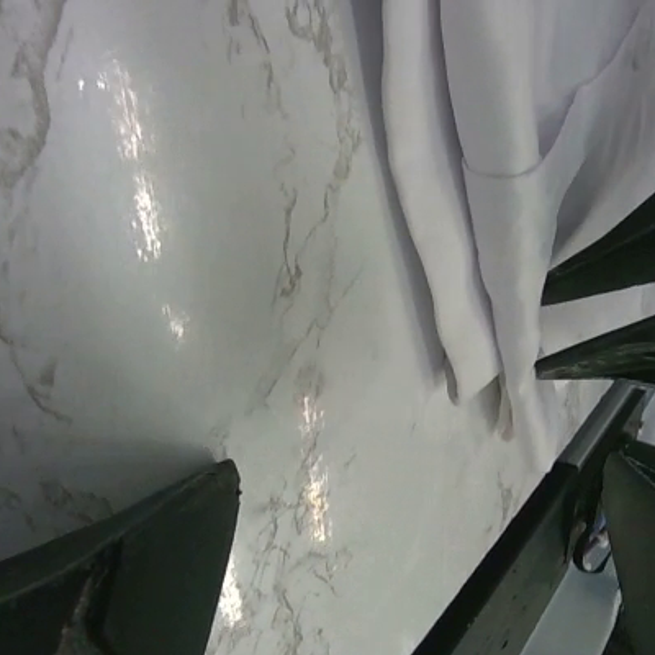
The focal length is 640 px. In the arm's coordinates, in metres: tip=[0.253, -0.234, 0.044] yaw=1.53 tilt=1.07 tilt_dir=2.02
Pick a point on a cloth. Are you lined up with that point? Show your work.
Cloth: at (557, 110)
Spot straight below the gripper: (285, 430)
Offset right in the picture ≈ 0.157 m
Offset up in the picture ≈ 0.072 m
Picture right, in the arm's axes = (cos(yaw), sin(yaw)) = (cos(1.53), sin(1.53)) = (0.041, 0.999)
Picture up, in the arm's axes = (-sin(yaw), cos(yaw)) = (-0.999, 0.041)
Move = offset right × picture right + offset up × picture up = 0.157 × (0.041, 0.999) + 0.072 × (-0.999, 0.041) = (-0.065, 0.160) m
New position = tip + move = (0.253, -0.234) + (-0.065, 0.160) = (0.188, -0.074) m
Length of the move = √((-0.065)² + 0.160²) = 0.173 m
Lined up (within 0.02 m)? 0.173 ≥ 0.02, so no
